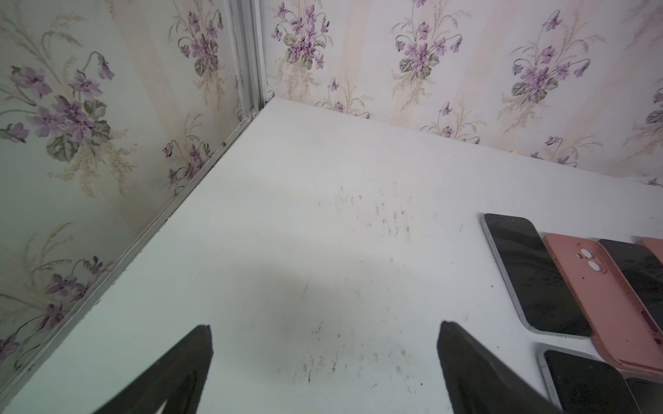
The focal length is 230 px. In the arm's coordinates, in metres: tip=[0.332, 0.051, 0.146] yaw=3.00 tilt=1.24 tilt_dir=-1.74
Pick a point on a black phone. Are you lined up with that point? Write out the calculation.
Black phone: at (549, 311)
Spot straight below the gripper: (315, 390)
Error right in the picture ≈ 0.251 m
Error up in the picture ≈ 0.065 m
Picture right, in the arm's axes = (cos(yaw), sin(yaw)) = (cos(3.00), sin(3.00)) = (-0.990, 0.141)
Picture up, in the arm's axes = (-sin(yaw), cos(yaw)) = (-0.141, -0.990)
Move = error right × picture right + error up × picture up = 0.251 × (-0.990, 0.141) + 0.065 × (-0.141, -0.990) = (-0.258, -0.029) m
Goal = tip + move = (0.332, 0.051) + (-0.258, -0.029) = (0.074, 0.022) m
Distance to move = √((-0.258)² + (-0.029)²) = 0.260 m
Lined up (within 0.02 m)? 0.260 ≥ 0.02, so no
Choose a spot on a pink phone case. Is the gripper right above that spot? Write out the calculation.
Pink phone case: at (592, 288)
Spot straight below the gripper: (315, 390)
Error right in the picture ≈ 0.334 m
Error up in the picture ≈ 0.095 m
Picture right, in the arm's axes = (cos(yaw), sin(yaw)) = (cos(3.00), sin(3.00)) = (-0.990, 0.141)
Picture up, in the arm's axes = (-sin(yaw), cos(yaw)) = (-0.141, -0.990)
Move = error right × picture right + error up × picture up = 0.334 × (-0.990, 0.141) + 0.095 × (-0.141, -0.990) = (-0.344, -0.047) m
Goal = tip + move = (0.332, 0.051) + (-0.344, -0.047) = (-0.012, 0.004) m
Distance to move = √((-0.344)² + (-0.047)²) = 0.347 m
Lined up (within 0.02 m)? 0.347 ≥ 0.02, so no
